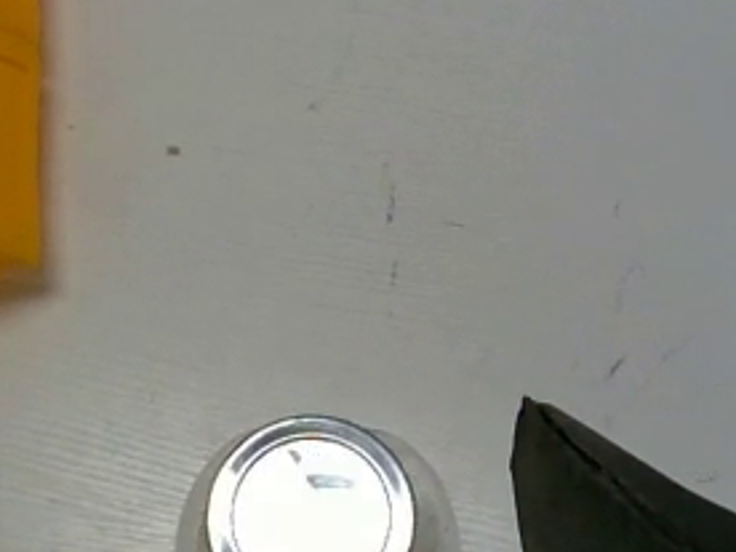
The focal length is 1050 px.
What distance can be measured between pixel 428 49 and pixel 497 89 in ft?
0.139

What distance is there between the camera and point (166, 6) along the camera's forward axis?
559 millimetres

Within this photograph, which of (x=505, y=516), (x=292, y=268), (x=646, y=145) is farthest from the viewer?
(x=646, y=145)

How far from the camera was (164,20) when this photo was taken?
21.83 inches

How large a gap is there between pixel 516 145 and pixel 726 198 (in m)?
0.102

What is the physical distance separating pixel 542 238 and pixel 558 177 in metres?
0.035

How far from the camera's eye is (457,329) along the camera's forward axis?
18.83 inches

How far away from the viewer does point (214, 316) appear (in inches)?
18.86

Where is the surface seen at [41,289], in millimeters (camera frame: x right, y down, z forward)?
(-155, 6, 484)

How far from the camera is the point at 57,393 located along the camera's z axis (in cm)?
46.1

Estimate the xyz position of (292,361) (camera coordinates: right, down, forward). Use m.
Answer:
(-0.035, 0.039, 0.470)

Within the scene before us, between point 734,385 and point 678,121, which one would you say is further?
point 678,121

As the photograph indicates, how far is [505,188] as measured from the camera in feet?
1.678

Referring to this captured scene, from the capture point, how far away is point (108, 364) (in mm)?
468

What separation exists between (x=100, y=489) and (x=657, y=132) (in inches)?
12.41

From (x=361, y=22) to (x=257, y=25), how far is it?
0.180 ft

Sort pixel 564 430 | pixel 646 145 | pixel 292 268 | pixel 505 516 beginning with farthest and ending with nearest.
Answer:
pixel 646 145 → pixel 292 268 → pixel 505 516 → pixel 564 430

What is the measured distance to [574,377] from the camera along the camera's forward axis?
1.539 ft

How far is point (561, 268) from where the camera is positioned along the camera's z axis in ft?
1.617

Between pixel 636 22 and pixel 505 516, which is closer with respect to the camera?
pixel 505 516

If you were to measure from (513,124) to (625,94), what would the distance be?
5.9 centimetres

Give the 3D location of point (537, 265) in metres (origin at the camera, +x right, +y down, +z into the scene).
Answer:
(0.077, -0.005, 0.493)

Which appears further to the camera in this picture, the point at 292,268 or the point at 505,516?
the point at 292,268
